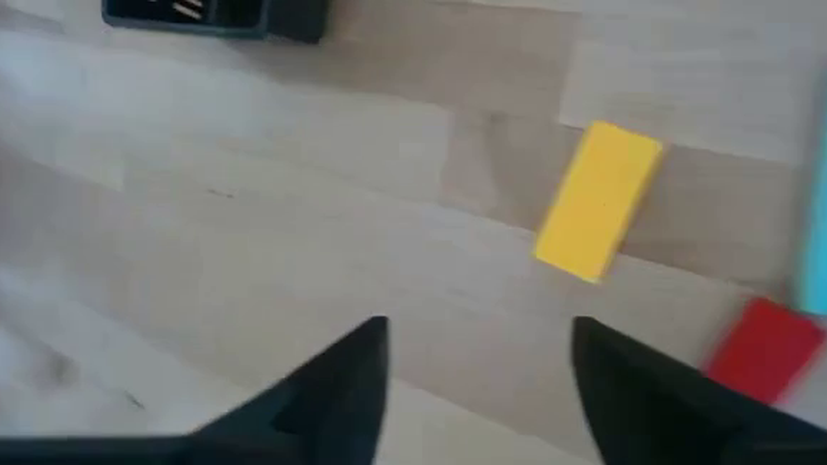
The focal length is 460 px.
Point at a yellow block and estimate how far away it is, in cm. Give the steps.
Location: (611, 166)
Edge pixels: (566, 270), (627, 132)
Size in the image = sqrt((627 - 566)^2 + (270 - 132)^2) = 151 px
Physical size: about 5.8 cm
Distance from the camera = focal length * physical size / size in the image = 460 * 5.8 / 151 = 17.7 cm
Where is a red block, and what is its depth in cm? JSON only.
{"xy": [774, 341], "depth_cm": 16.1}
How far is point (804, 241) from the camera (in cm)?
16.8
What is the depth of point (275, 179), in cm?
26.9
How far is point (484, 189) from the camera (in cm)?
21.9
